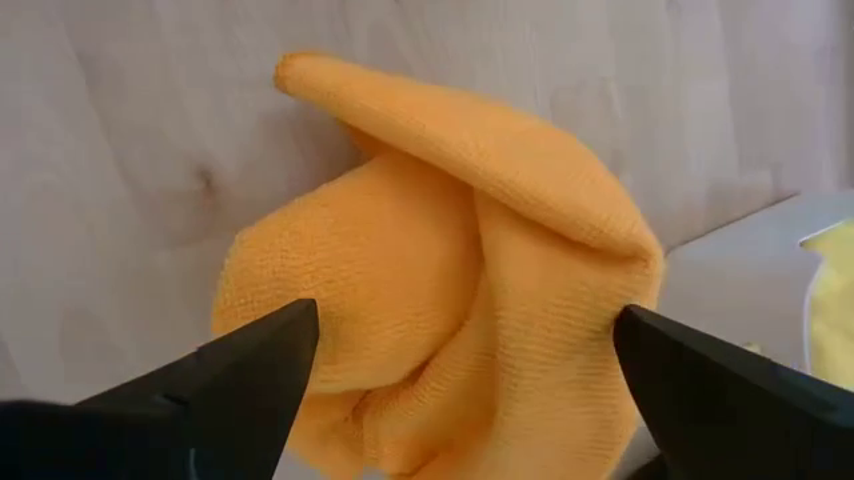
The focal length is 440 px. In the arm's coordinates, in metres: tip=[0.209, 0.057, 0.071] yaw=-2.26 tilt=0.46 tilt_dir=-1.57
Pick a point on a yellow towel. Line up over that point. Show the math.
Yellow towel: at (470, 252)
Where the gripper would land: (453, 307)
Error right in the image ≈ 0.006 m
Error up in the image ≈ 0.015 m
Image right, in the arm's axes = (cos(yaw), sin(yaw)) = (cos(-2.26), sin(-2.26)) = (-0.636, -0.772)
Image up, in the arm's axes = (-sin(yaw), cos(yaw)) = (0.772, -0.636)
Move = error right × image right + error up × image up = 0.006 × (-0.636, -0.772) + 0.015 × (0.772, -0.636) = (0.008, -0.014) m
Goal = tip + move = (0.209, 0.057) + (0.008, -0.014) = (0.217, 0.043) m
Length of the move = √(0.008² + (-0.014)²) = 0.016 m
Lined up before moving (within 0.02 m)? 0.016 < 0.02, so yes
